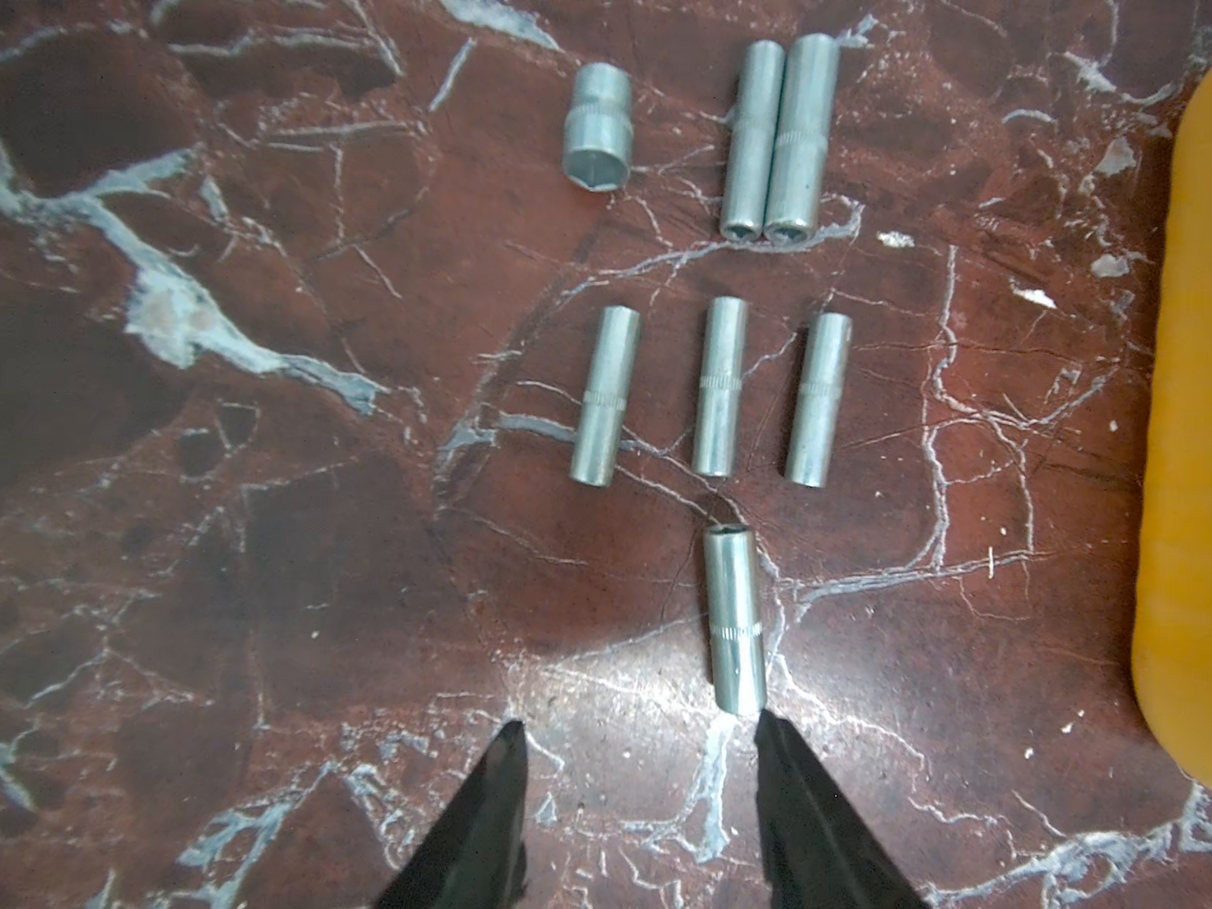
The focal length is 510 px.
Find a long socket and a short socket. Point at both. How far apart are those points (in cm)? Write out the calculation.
Long socket: at (830, 332), depth: about 14.3 cm
Short socket: at (598, 121), depth: about 12.7 cm
Offset across the image: about 7.9 cm
Depth offset = 14.3 - 12.7 = 1.6 cm
Distance = sqrt(offset across the image^2 + depth offset^2) = sqrt(7.9^2 + 1.6^2) = 8.1 cm
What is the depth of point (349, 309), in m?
0.139
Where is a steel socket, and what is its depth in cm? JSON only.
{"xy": [810, 80], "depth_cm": 13.7}
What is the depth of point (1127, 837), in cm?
17.1
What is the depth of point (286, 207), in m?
0.136
